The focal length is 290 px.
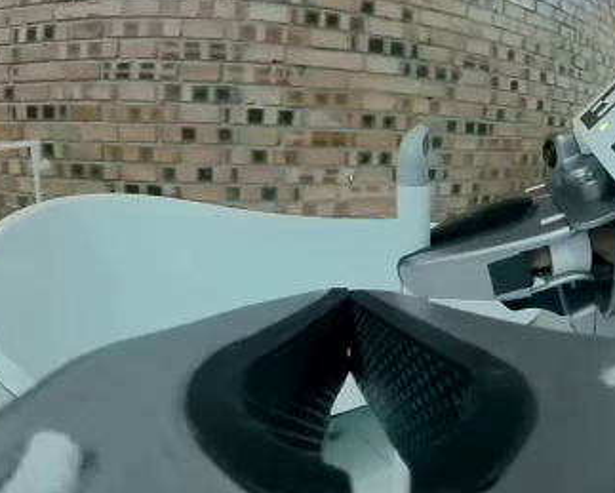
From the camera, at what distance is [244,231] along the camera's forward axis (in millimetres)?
860

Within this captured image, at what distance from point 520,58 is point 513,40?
7.8 cm

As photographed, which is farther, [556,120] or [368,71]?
[556,120]

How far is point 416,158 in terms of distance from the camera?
159mm

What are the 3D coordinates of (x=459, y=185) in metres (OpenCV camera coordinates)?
(0.569, -0.204, 0.973)

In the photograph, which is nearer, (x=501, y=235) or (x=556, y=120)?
(x=501, y=235)

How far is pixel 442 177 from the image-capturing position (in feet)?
3.105

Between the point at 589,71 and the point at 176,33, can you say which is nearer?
the point at 176,33

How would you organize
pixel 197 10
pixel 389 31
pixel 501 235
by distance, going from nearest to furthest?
pixel 501 235 → pixel 197 10 → pixel 389 31

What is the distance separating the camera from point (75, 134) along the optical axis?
27.87 inches

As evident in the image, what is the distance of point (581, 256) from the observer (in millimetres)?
111

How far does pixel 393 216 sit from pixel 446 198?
224 mm

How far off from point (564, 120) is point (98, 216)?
5.824 feet

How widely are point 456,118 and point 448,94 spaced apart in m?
0.095

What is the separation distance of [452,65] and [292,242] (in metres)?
0.789

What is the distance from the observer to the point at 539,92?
831 mm

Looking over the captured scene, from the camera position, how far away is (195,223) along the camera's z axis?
818mm

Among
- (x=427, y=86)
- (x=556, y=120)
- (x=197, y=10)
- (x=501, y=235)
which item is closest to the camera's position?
(x=501, y=235)

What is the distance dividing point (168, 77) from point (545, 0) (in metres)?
1.451

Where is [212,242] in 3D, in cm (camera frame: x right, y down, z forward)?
(-26.9, -0.4, 82.7)

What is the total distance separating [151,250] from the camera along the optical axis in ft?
2.504

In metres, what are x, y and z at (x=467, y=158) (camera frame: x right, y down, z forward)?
(0.589, -0.296, 0.925)

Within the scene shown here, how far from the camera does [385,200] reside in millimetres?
953
